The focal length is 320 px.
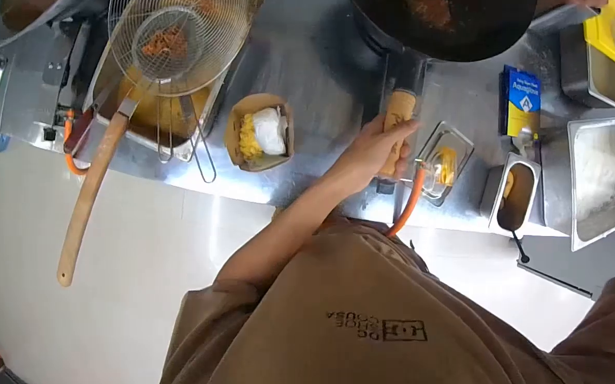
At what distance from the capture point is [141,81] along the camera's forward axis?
1.640 ft

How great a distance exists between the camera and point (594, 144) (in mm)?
672

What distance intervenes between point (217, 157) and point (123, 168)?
0.23 m

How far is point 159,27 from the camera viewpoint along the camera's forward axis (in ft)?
1.64

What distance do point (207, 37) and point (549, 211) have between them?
35.37 inches

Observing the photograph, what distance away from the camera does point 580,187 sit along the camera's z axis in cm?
67.9

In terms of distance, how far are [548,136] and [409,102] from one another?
51.3cm

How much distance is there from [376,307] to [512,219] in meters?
0.55

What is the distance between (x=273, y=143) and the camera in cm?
56.3

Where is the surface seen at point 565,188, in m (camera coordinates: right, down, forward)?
(0.628, 0.012, 0.594)

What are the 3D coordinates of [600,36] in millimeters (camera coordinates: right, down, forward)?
(772, -406, 498)

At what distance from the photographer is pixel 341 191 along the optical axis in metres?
0.43

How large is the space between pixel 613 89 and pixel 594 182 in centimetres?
33.5

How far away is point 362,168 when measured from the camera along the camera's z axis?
0.42 meters

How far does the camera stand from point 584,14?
472mm

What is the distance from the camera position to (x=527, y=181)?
1.955ft

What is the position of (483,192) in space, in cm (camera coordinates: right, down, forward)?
(41.6, 0.9, 67.5)
